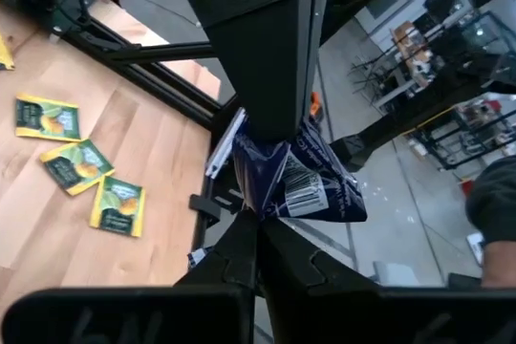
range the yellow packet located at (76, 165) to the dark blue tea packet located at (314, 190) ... 380 mm
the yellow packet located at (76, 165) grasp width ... 70 mm
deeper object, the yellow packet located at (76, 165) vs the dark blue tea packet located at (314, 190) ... the yellow packet
